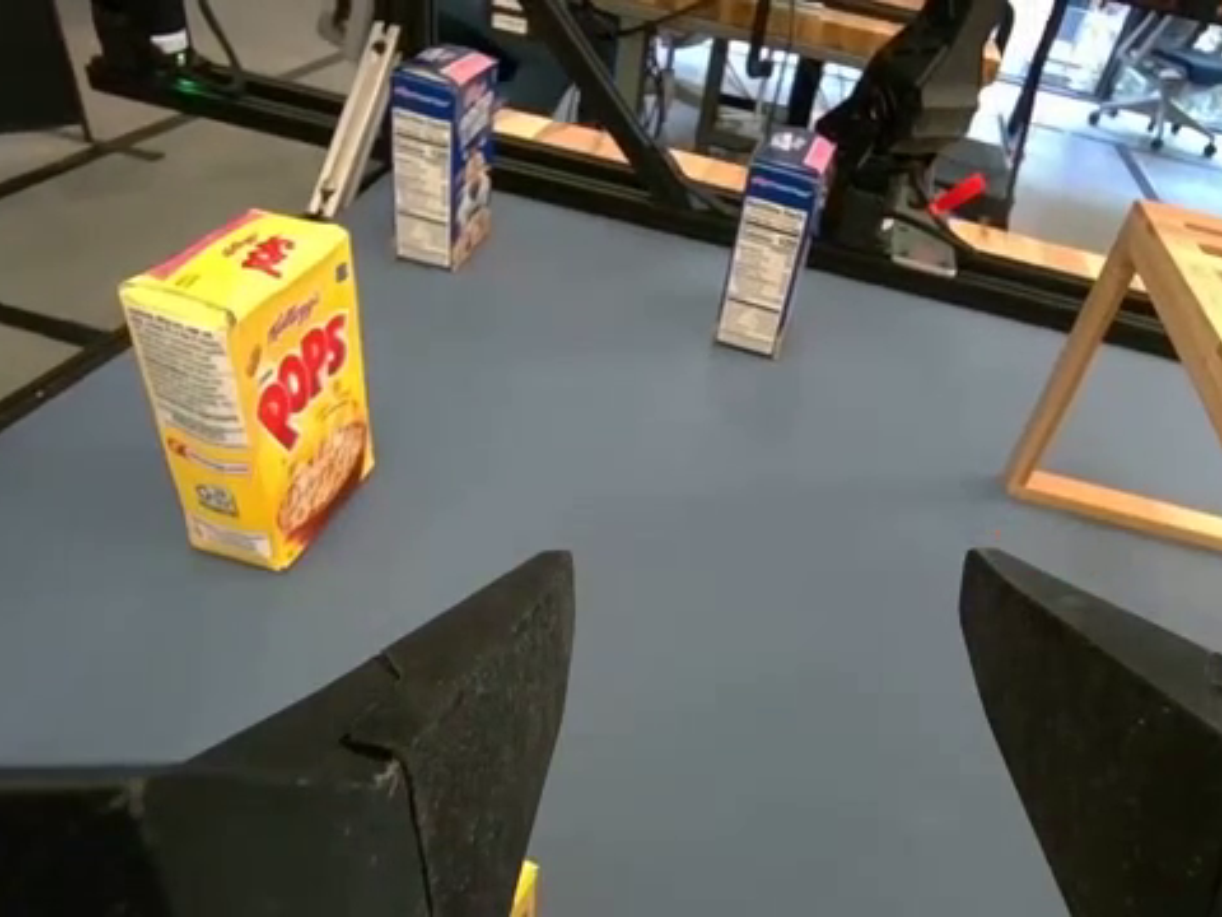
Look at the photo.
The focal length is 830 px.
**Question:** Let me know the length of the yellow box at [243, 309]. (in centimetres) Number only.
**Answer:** 12.5

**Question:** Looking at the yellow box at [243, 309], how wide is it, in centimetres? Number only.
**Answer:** 7.9

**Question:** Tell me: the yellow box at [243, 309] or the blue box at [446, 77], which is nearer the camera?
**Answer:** yellow box

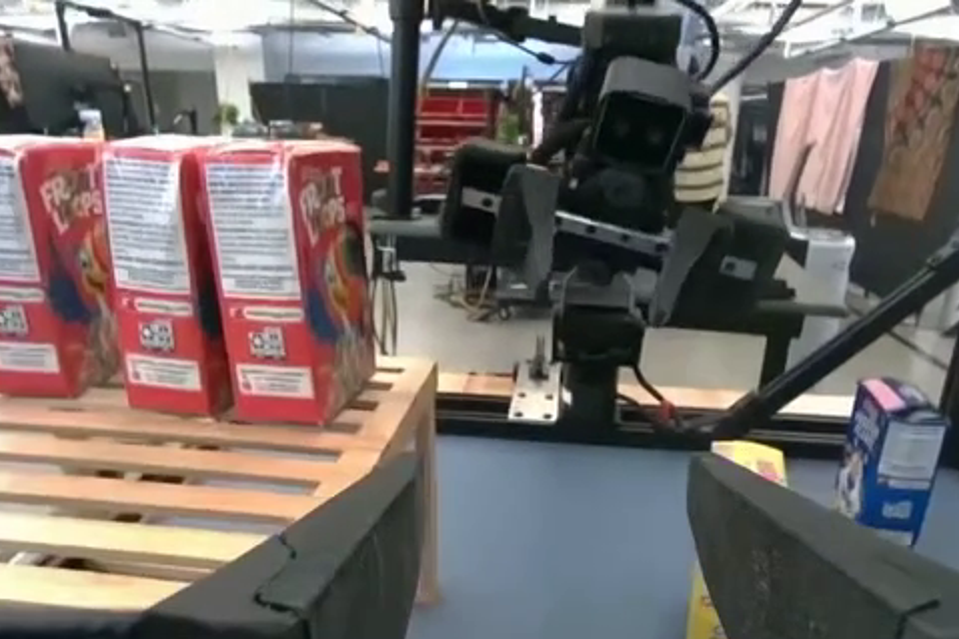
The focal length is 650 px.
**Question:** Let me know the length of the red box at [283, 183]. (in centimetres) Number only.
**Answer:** 12.0

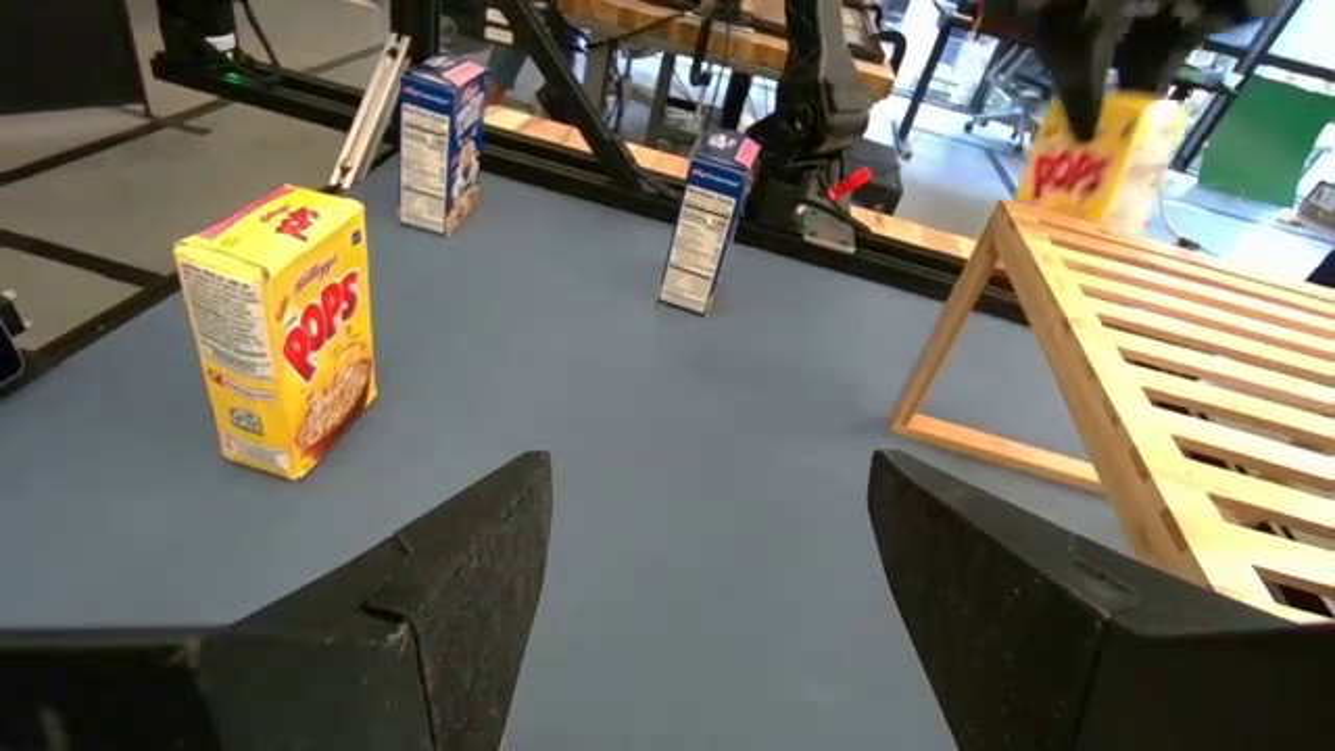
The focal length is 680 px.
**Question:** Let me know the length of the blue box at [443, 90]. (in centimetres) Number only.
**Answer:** 12.6

